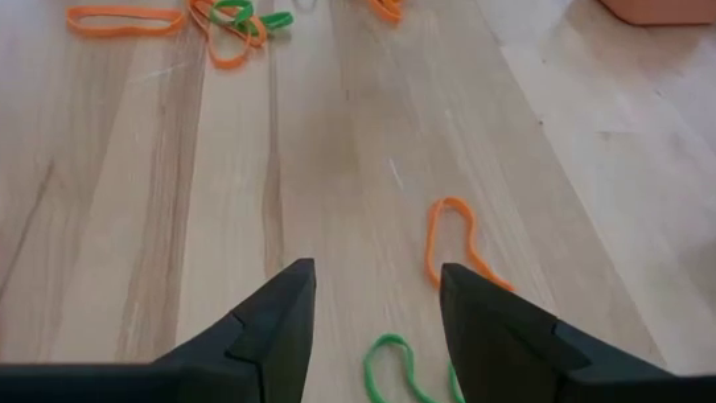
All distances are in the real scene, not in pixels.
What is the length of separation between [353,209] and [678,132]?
277 millimetres

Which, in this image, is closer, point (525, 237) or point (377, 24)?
point (525, 237)

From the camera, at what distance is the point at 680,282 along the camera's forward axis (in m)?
0.25

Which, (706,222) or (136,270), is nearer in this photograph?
(136,270)

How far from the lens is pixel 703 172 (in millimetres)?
314

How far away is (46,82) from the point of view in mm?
247

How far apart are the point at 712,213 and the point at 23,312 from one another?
0.40 metres

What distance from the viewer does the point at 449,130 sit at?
0.950ft

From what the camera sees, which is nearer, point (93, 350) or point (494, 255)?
point (93, 350)

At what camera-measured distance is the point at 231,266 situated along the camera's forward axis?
0.20 metres

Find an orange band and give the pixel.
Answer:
[452, 243]

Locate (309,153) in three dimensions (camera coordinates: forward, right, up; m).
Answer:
(0.253, -0.029, 0.028)

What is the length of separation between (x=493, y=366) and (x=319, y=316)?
0.417ft

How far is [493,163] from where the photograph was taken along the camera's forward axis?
0.28 metres

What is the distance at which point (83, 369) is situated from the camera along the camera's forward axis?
0.03m

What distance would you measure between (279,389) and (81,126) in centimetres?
23.0

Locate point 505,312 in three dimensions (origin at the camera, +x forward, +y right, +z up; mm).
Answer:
(77, 26, -20)

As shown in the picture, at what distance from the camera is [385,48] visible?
333 mm
